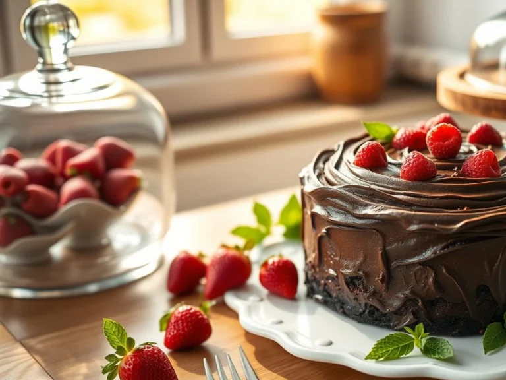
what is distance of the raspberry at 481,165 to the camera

70.1 cm

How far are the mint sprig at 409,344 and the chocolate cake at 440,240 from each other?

6.3 cm

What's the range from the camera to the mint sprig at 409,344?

66.7 cm

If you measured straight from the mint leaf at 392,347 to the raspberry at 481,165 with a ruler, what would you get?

12.5 cm

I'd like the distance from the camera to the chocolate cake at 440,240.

67.0 cm

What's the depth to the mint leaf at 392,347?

66.3 cm

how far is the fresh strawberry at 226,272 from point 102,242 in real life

13.0 cm

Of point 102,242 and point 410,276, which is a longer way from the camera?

point 102,242

